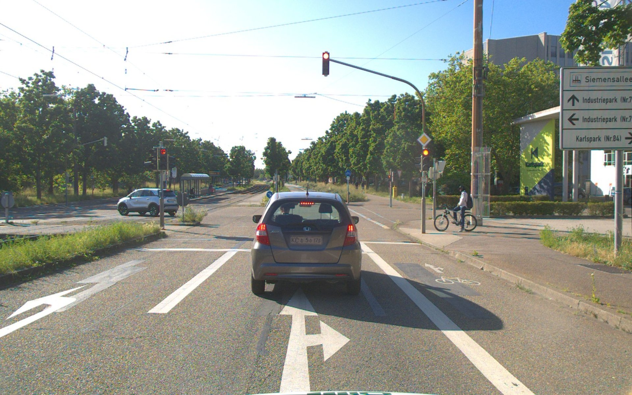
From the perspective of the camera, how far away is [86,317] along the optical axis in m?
6.36

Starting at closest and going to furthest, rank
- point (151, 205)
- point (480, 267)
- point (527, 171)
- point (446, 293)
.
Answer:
1. point (446, 293)
2. point (480, 267)
3. point (151, 205)
4. point (527, 171)

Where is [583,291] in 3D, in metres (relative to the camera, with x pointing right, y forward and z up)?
(3.95, 8.00, -1.40)

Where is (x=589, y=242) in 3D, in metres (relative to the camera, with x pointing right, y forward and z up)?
(8.14, 16.15, -1.39)

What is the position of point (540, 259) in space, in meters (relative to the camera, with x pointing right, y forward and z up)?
(4.91, 11.87, -1.40)

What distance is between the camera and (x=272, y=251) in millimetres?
7639

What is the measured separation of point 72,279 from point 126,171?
7519 cm

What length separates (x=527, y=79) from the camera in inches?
2169

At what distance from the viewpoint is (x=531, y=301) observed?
7881mm

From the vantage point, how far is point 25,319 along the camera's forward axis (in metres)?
6.15

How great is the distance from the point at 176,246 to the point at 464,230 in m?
11.7

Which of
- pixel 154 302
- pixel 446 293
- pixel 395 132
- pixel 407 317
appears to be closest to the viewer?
pixel 407 317

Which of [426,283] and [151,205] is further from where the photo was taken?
[151,205]

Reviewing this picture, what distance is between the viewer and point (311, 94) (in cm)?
4090

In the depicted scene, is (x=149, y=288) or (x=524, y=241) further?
(x=524, y=241)

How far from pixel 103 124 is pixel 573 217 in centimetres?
5571

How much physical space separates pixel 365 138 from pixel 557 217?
46749 millimetres

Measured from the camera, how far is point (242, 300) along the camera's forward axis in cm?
747

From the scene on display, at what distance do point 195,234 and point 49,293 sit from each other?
10.9 m

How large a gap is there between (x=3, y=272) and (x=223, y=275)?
11.8 feet

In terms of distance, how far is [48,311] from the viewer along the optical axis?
663 cm

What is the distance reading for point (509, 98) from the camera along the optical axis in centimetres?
5491

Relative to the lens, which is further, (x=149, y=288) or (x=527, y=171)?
(x=527, y=171)
